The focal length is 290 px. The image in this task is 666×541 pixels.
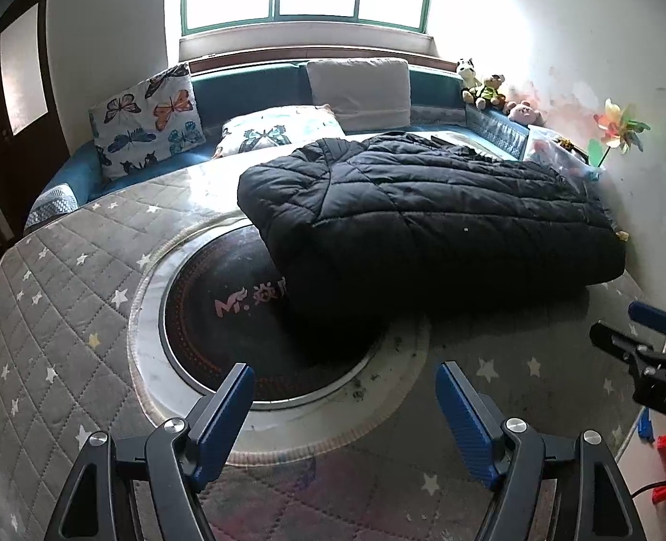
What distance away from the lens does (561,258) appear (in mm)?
246

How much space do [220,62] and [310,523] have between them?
1.836m

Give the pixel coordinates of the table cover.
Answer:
(59, 328)

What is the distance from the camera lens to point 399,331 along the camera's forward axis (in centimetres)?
27.4

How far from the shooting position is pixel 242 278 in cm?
31.5

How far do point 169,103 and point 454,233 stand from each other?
1442 mm

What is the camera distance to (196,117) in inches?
46.65

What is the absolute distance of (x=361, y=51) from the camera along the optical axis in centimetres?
144.4

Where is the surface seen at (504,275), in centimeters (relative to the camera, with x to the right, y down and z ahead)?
(16.5, 0.4, 24.9)

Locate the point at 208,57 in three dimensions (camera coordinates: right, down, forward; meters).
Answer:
(-0.702, -1.189, 1.198)

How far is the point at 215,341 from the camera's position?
0.259m

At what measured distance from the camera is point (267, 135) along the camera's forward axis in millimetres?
1062

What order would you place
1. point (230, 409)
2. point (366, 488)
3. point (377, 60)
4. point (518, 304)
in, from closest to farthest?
point (230, 409) → point (366, 488) → point (518, 304) → point (377, 60)

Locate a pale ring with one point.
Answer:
(149,337)

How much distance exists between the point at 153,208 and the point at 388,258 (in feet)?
1.307

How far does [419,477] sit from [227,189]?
0.460 meters

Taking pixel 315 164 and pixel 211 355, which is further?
pixel 315 164

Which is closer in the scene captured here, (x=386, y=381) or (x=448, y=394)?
(x=448, y=394)

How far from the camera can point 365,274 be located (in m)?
0.227
